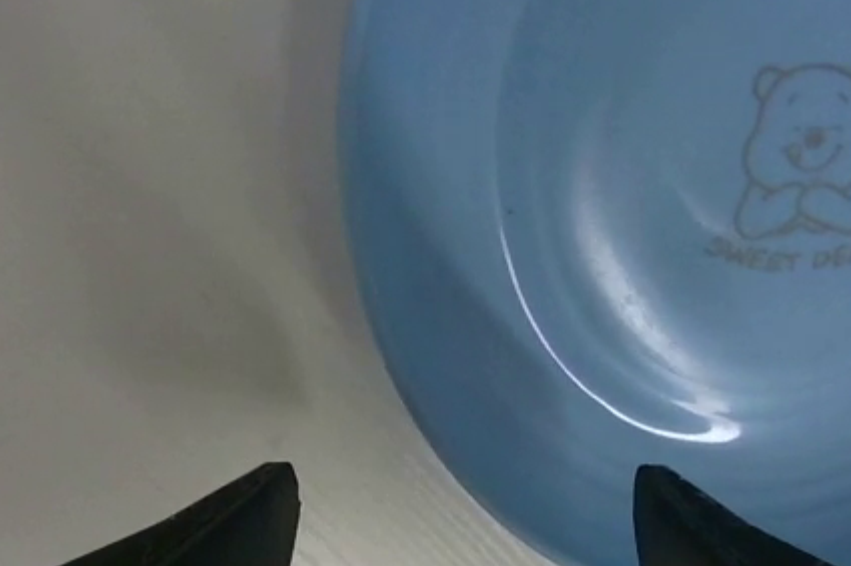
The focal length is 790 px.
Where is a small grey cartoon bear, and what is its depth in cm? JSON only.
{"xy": [813, 143], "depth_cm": 16.6}
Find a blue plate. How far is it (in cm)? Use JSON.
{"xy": [747, 197], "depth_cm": 16.7}
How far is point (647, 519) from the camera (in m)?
0.135
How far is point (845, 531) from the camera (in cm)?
18.8
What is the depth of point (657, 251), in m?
0.167
